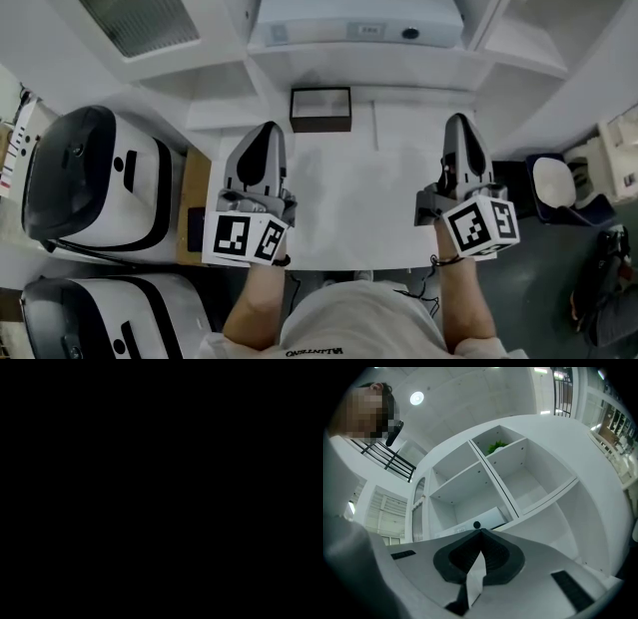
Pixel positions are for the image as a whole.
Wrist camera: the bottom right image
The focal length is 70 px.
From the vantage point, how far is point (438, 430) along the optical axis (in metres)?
2.256

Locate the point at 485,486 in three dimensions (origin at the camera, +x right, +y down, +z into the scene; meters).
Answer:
(0.032, -0.051, 0.545)

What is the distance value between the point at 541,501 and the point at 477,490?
1.406 ft

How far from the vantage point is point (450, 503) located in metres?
0.580

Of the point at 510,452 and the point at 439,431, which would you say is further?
the point at 439,431

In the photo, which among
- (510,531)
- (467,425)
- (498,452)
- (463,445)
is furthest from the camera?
(467,425)

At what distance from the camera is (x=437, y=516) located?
0.414 metres

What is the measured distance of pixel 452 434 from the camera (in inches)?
104.05

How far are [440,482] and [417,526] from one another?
1.323 ft

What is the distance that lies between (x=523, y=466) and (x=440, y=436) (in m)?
3.632

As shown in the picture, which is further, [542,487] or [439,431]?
[439,431]

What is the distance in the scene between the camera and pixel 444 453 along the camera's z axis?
119.6 cm

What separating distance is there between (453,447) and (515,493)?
1.278 meters

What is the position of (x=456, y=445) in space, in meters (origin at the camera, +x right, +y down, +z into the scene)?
(-0.432, -0.829, 1.140)

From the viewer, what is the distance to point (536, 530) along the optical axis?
0.344 meters

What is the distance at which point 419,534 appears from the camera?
352 millimetres

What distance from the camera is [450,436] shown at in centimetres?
267.9
